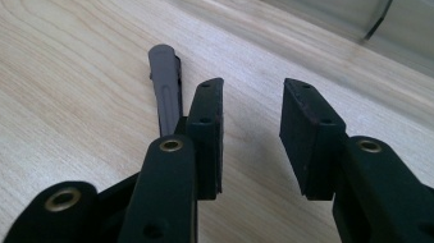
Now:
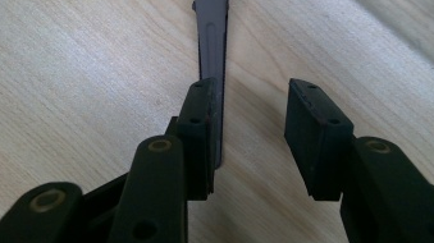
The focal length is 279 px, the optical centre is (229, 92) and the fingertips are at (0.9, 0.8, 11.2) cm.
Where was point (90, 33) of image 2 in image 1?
[59, 113]
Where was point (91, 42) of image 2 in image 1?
[60, 121]
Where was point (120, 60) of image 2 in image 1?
[87, 133]
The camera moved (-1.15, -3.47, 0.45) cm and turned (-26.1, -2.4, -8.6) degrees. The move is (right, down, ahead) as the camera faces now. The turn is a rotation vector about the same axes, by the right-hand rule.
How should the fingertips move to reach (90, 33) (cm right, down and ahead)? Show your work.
Match in image 1: (59, 113)
Lens distortion: small
Corrected for the turn = (59, 113) rotated by (26.1, 2.4, 8.6) degrees = (68, -46)
Parallax in y = -46 - 33 = -79 px
Pixels from centre = -46 - 92 = -138 px
Depth = (focal length × move down - pixels from centre × move ahead) / parallax = (279 × (-3.47) - (-138) × 0.45) / (-79) = (-968.13 - (-62.1)) / (-79) = -906.03 / (-79) = 11.5 cm
Right of the camera = (x - centre x) × depth / focal length = (90 - 229) × 11.5 / 279 = -5.7 cm
Down from the camera = (y - centre y) × depth / focal length = (33 - 92) × 11.5 / 279 = -2.4 cm
Offset = (right, down, depth) - fingertips = (-5.7, -2.4, 11.5) - (0.9, 0.8, 11.2) = (-6.6, -3.2, 0.3) cm
Between the fingers? no
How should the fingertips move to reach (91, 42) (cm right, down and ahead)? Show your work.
Match in image 1: (60, 121)
Lens distortion: small
Corrected for the turn = (60, 121) rotated by (26.1, 2.4, 8.6) degrees = (70, -36)
Parallax in y = -36 - 42 = -78 px
Pixels from centre = -36 - 92 = -128 px
Depth = (focal length × move down - pixels from centre × move ahead) / parallax = (279 × (-3.47) - (-128) × 0.45) / (-78) = (-968.13 - (-57.6)) / (-78) = -910.53 / (-78) = 11.7 cm
Right of the camera = (x - centre x) × depth / focal length = (91 - 229) × 11.7 / 279 = -5.8 cm
Down from the camera = (y - centre y) × depth / focal length = (42 - 92) × 11.7 / 279 = -2.1 cm
Offset = (right, down, depth) - fingertips = (-5.8, -2.1, 11.7) - (0.9, 0.8, 11.2) = (-6.7, -2.9, 0.5) cm
Between the fingers? no
